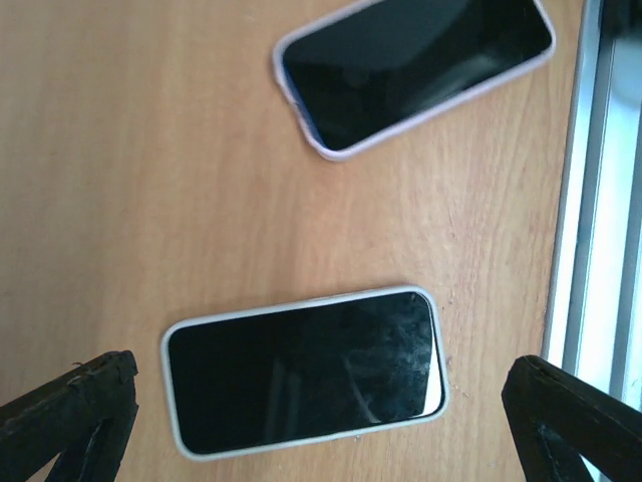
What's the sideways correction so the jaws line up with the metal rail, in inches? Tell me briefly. It's 6.5 inches to the right.
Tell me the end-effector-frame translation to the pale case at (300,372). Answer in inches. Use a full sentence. Go 0.5 inches to the left, 3.5 inches down and 3.6 inches forward.
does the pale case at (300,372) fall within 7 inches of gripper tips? Yep
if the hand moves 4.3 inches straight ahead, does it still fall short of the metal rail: Yep
